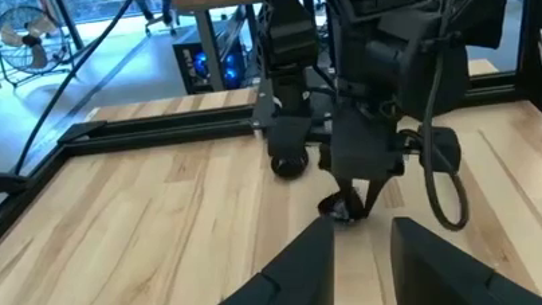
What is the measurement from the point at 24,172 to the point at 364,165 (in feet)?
1.71

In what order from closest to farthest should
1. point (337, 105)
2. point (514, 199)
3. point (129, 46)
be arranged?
point (337, 105)
point (514, 199)
point (129, 46)

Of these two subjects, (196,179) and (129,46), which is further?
(129,46)

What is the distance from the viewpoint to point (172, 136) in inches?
27.67

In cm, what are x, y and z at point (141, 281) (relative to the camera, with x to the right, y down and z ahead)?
(-12.9, 13.0, 45.3)

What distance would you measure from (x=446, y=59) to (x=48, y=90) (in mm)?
4065

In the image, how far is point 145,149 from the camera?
70.5 centimetres

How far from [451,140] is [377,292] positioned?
15.6 centimetres

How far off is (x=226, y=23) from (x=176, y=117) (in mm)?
2236

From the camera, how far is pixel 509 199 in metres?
0.45

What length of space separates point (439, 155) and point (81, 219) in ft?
1.44

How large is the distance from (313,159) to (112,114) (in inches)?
16.48

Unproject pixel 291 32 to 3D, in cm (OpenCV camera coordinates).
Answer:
(2.9, -15.6, 57.5)

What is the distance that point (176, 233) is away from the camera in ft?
1.67

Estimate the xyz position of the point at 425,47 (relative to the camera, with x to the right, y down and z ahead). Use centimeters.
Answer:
(11.2, -7.5, 30.3)

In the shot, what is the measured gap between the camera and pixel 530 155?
0.50 m

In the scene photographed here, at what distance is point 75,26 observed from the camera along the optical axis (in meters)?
4.26

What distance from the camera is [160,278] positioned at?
451mm

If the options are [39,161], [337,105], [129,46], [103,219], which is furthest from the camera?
[129,46]

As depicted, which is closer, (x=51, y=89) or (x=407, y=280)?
(x=407, y=280)

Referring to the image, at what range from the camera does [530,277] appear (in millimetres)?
355

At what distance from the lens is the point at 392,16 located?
0.33 metres

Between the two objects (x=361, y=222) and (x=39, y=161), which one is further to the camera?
(x=39, y=161)
